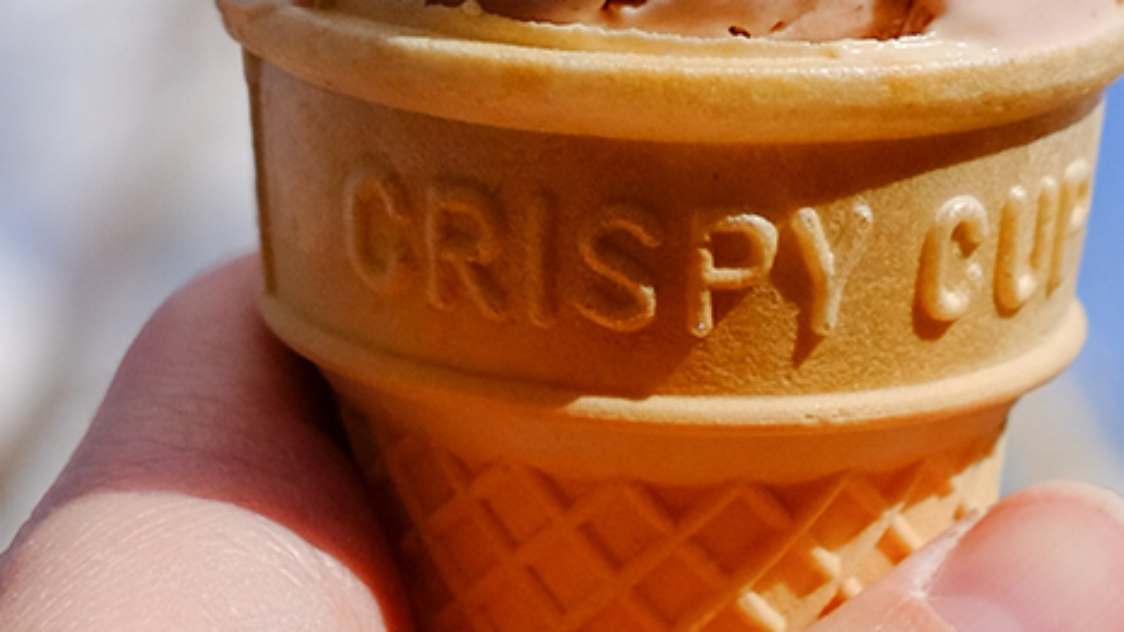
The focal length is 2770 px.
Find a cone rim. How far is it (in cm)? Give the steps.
Location: (669, 71)
Edges: (235, 37), (1113, 80)
Apparent size = √((1113 - 235)² + (80 - 37)²) = 879 px
Physical size ≈ 5.6 cm
Depth = focal length · physical size / apparent size = 2770 · 5.6 / 879 = 17.6 cm
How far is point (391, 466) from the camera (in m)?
0.201
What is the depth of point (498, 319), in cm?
18.3
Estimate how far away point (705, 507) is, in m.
0.190
